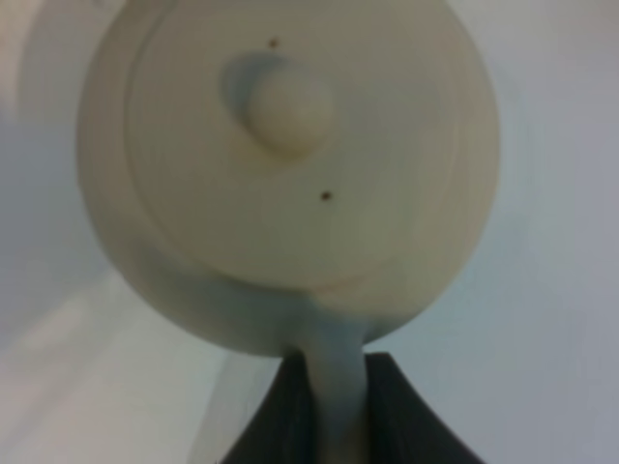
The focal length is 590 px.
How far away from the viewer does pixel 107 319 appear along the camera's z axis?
0.244m

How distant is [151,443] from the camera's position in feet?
1.032

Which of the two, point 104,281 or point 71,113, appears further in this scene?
point 104,281

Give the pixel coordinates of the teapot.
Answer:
[289,163]

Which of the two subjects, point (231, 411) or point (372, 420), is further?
point (231, 411)

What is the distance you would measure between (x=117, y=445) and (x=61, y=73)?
19.0 centimetres

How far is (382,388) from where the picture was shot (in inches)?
3.89

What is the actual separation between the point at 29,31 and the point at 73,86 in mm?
23

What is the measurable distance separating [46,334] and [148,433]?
0.114 metres

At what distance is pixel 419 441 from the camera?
0.084 metres

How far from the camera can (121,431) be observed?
0.951 ft

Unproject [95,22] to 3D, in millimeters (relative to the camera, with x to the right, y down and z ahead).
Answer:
(-67, -65, 183)

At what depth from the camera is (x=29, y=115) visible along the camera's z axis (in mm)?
175

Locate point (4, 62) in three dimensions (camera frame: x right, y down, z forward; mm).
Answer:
(-83, -46, 161)

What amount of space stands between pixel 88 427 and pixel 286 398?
0.664 feet

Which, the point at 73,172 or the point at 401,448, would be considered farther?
the point at 73,172

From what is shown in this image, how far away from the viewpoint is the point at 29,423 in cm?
22.8

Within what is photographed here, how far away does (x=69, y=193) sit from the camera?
7.88 inches
